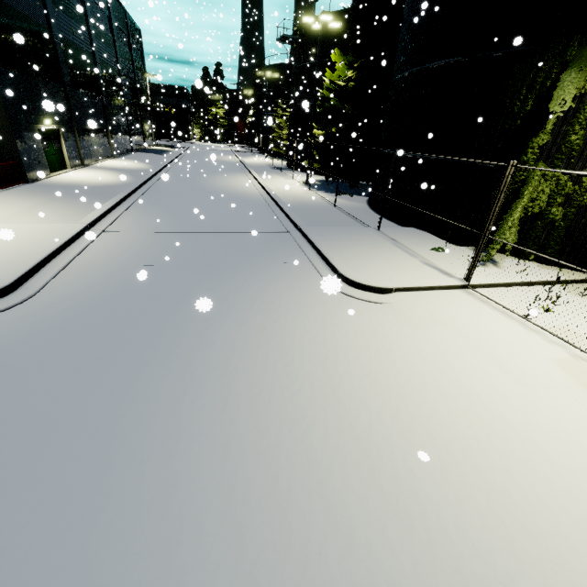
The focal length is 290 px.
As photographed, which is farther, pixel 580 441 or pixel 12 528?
pixel 580 441

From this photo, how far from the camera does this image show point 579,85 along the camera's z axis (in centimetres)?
736

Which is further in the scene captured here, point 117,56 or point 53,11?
point 117,56

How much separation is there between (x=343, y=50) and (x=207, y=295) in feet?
88.5

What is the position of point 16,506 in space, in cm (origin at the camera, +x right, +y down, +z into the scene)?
(-269, 208, 286)

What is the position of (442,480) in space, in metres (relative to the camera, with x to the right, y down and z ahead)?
(1.73, 2.17, 3.41)

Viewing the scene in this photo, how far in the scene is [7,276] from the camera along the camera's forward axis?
627 cm

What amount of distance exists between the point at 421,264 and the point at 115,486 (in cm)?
864

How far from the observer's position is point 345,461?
11.5 feet

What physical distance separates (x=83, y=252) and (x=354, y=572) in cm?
947

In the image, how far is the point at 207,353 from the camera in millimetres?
5020

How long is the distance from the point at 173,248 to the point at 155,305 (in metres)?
3.59

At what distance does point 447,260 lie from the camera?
933 cm

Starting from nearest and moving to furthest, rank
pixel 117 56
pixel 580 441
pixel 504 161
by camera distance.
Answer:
pixel 580 441
pixel 504 161
pixel 117 56

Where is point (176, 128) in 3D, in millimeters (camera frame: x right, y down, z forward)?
(-27592, -38845, 69250)

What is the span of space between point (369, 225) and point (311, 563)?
12358 mm

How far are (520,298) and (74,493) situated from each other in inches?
377

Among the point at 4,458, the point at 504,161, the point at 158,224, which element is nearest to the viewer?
the point at 4,458

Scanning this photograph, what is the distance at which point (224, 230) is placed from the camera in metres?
11.2

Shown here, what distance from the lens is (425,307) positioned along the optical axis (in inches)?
268

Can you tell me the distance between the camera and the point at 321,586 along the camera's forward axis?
2.52m

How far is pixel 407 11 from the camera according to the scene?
13.2 meters
